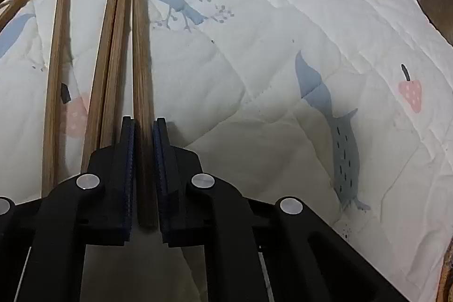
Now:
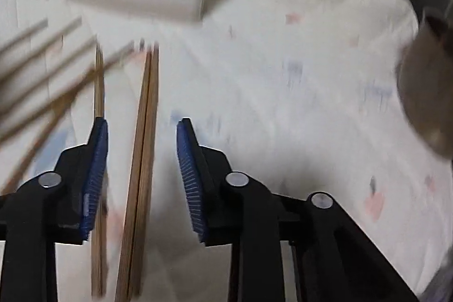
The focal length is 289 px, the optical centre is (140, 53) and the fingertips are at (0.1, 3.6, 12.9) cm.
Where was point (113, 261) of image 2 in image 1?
[74, 160]
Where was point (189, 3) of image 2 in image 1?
out of view
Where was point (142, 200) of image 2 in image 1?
[113, 76]
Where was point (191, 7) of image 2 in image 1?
out of view
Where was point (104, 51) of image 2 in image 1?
out of view
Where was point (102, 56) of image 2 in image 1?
out of view
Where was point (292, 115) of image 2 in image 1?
out of view
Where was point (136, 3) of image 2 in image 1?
out of view
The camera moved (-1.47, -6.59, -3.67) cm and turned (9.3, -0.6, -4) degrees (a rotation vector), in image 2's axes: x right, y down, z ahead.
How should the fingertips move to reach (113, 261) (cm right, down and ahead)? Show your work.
Match in image 1: (74, 160)
Lens distortion: large, but it mostly cancels out here
Without the rotation = (74, 160) rotated by (-9.3, 0.6, 4) degrees = (63, 212)
Shift in x = 63 - 113 = -50 px
Pixels from centre = 63 - 140 = -77 px
Depth = (focal length × move right - pixels from centre × move ahead) / shift = (289 × (-1.47) - (-77) × (-3.67)) / (-50) = (-424.83 - 282.59) / (-50) = -707.42 / (-50) = 14.1 cm
Right of the camera ≈ -1.6 cm
Down from the camera ≈ 12.5 cm
From the fingertips = (right, down, depth) - fingertips = (-1.6, 12.5, 14.1) - (0.1, 3.6, 12.9) = (-1.7, 8.9, 1.2) cm
Between the fingers? no
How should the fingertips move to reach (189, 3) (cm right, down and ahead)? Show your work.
Match in image 1: out of view, so can't triangulate
Estimated depth ≈ 33.3 cm
Right of the camera = (x - centre x) × depth / focal length = (189 - 140) × 33.3 / 289 = 5.6 cm
Down from the camera = (y - centre y) × depth / focal length = (3 - 53) × 33.3 / 289 = -5.8 cm
From the fingertips = (right, down, depth) - fingertips = (5.6, -5.8, 33.3) - (0.1, 3.6, 12.9) = (5.5, -9.4, 20.4) cm
Between the fingers? no
